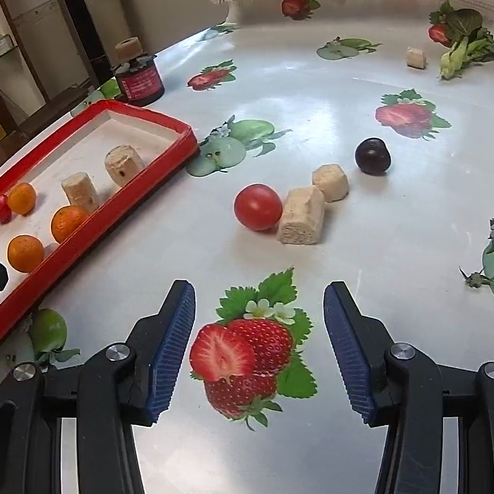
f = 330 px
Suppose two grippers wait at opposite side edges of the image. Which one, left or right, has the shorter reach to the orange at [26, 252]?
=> left
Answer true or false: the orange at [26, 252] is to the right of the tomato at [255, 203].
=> false
